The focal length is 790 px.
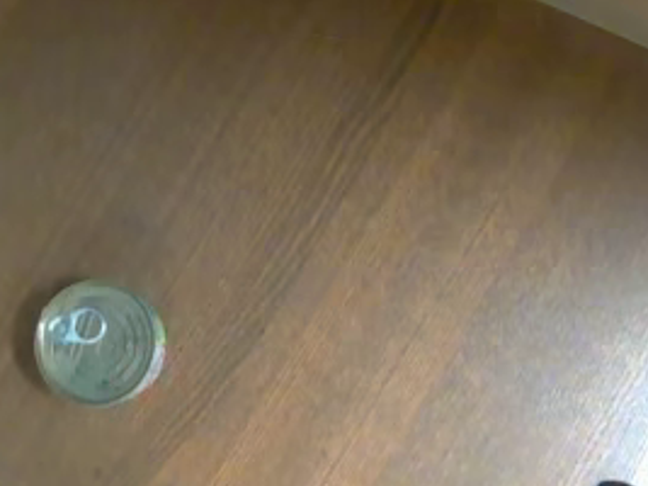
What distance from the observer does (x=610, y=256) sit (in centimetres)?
49.0

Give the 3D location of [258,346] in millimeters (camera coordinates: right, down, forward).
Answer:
(-42, 63, 487)

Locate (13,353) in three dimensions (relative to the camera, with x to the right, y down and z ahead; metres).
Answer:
(-0.203, 0.073, 0.490)

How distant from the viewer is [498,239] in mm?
493

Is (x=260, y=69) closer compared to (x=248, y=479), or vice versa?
(x=248, y=479)

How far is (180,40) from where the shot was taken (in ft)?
1.716

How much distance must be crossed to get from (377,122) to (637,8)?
157mm

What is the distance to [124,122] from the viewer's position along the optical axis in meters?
0.515

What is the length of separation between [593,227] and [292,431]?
21.2 centimetres

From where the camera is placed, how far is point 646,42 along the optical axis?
0.508m

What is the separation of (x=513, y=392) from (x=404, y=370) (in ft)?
0.202

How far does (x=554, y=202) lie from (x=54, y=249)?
31.2 cm

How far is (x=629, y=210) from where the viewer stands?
1.619 ft

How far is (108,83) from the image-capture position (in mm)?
520

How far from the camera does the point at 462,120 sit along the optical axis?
506 mm

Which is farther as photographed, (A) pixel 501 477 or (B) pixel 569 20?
(B) pixel 569 20

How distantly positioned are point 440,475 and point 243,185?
0.208 metres

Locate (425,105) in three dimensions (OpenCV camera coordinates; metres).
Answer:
(0.061, -0.085, 0.509)

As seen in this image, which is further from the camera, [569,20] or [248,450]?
[569,20]

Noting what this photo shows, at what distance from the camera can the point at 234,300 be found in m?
0.492

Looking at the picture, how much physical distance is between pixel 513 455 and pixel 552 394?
0.041 meters
